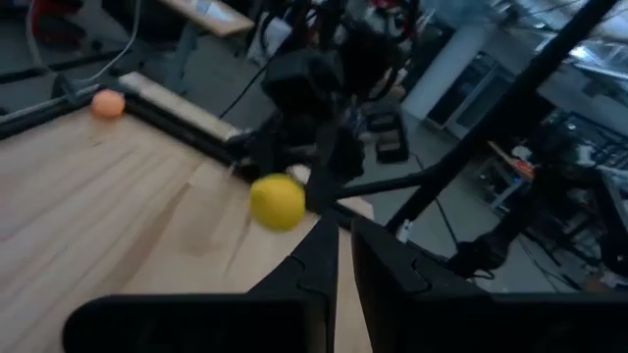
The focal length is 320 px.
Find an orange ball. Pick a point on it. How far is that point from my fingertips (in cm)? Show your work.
Where the fingertips would meet: at (345, 234), depth ~ 11.0 cm
Orange ball: at (108, 101), depth ~ 62.1 cm
Forward = object depth - fingertip depth = 62.1 - 11.0 = 51.1 cm
Right of the fingertips ~ -41.9 cm
Down from the fingertips ~ -17.3 cm
Straight-line distance = sqrt(forward**2 + right**2 + down**2) = sqrt(51.1**2 + (-41.9)**2 + (-17.3)**2) = 68.3 cm
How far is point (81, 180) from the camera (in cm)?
49.6
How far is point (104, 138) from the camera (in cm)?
59.2
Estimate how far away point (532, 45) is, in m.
4.867
